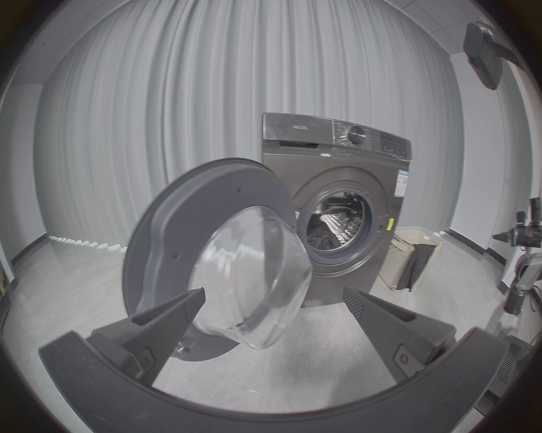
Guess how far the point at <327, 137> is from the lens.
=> about 39.8 centimeters
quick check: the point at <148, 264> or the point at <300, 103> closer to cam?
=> the point at <148, 264>
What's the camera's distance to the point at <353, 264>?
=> about 59.2 centimeters
